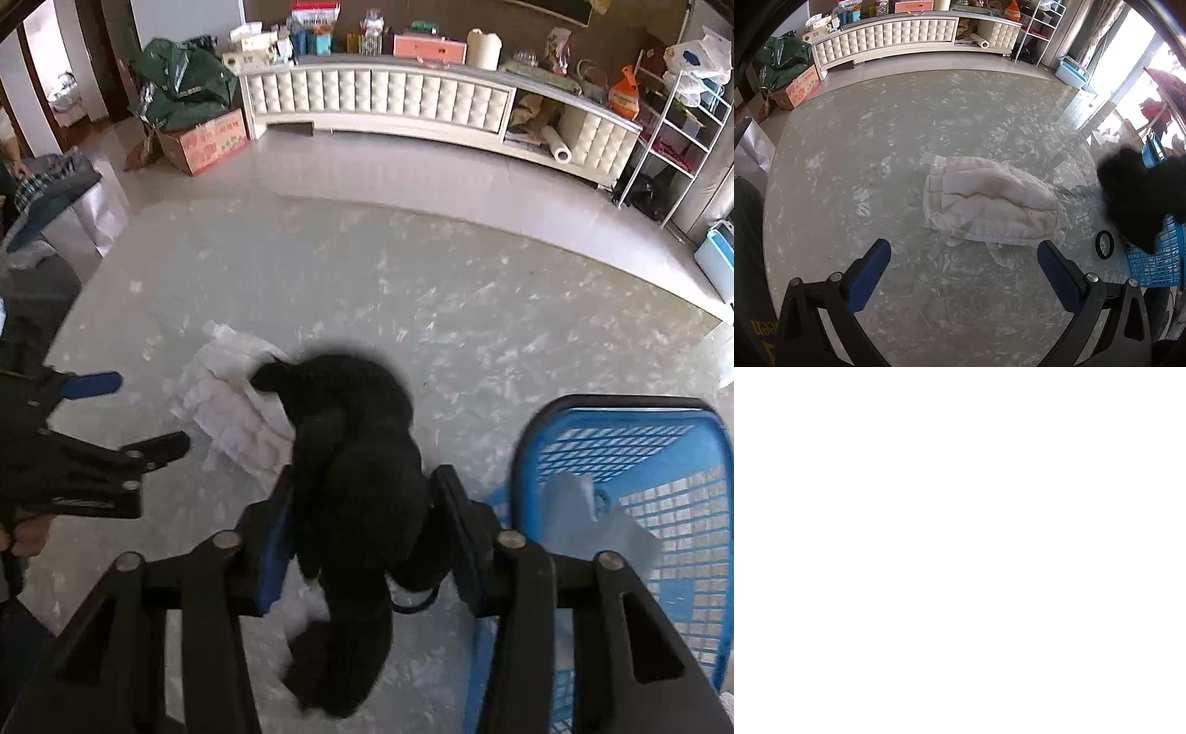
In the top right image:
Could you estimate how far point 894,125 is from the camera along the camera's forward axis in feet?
0.668

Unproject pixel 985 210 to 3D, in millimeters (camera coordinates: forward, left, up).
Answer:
(157, -21, -20)

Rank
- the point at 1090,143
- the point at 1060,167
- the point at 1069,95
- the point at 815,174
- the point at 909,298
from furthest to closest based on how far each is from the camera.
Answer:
the point at 1069,95, the point at 1090,143, the point at 1060,167, the point at 815,174, the point at 909,298

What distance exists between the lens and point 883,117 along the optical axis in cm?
20.7

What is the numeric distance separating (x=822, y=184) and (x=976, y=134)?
0.671ft

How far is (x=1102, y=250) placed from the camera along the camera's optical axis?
0.593 ft

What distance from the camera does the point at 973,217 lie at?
0.155 metres

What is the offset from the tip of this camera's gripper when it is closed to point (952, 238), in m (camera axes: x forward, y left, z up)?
(0.030, 0.010, -0.013)

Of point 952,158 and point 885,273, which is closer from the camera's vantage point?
point 885,273

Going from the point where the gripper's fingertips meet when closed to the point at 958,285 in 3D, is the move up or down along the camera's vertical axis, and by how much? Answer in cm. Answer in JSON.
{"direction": "down", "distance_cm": 5.5}

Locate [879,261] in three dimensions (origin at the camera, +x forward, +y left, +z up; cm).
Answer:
(8.9, 4.9, -4.3)

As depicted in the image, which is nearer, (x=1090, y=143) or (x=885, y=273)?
(x=885, y=273)

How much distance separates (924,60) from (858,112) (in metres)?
1.201

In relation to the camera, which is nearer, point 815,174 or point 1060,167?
point 815,174

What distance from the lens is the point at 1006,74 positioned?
12.30 inches

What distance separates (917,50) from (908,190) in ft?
4.559

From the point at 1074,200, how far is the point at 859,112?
334mm

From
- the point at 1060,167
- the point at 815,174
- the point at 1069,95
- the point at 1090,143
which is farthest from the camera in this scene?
the point at 1069,95

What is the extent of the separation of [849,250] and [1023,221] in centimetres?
17.3

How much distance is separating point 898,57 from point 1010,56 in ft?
3.370

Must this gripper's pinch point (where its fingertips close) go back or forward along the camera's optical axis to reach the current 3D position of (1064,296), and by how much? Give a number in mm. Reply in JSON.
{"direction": "back", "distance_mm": 66}

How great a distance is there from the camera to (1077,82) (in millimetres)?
1232

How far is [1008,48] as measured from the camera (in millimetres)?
1184

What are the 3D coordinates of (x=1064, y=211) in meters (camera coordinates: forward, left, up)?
(0.174, -0.118, -0.026)

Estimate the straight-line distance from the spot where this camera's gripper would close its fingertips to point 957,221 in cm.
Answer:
2.5

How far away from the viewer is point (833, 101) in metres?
0.207

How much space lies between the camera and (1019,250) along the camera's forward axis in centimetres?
16.7
